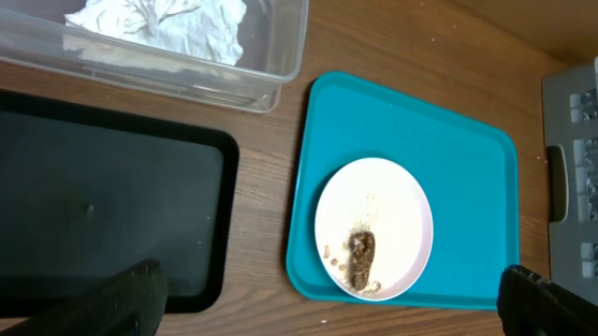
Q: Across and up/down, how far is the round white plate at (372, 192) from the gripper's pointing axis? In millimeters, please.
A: Right: 52mm, then down: 188mm
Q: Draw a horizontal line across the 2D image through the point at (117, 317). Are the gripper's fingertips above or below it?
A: Above
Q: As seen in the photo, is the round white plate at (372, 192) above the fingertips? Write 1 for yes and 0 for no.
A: 1
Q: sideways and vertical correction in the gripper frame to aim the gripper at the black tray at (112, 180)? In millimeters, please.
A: Left: 228mm, then down: 109mm
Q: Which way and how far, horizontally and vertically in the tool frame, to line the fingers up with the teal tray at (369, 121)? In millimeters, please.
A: Right: 52mm, then down: 111mm
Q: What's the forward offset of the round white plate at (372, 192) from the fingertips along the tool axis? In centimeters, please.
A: 34.0cm
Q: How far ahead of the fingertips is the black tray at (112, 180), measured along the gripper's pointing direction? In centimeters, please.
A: 23.6cm
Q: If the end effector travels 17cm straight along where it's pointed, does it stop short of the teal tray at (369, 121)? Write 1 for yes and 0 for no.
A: 1
